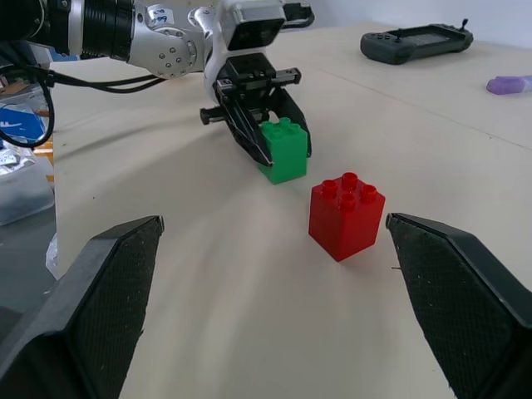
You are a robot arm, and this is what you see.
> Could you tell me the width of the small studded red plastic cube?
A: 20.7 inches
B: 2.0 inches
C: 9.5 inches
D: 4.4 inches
B
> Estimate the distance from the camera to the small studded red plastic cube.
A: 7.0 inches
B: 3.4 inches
A
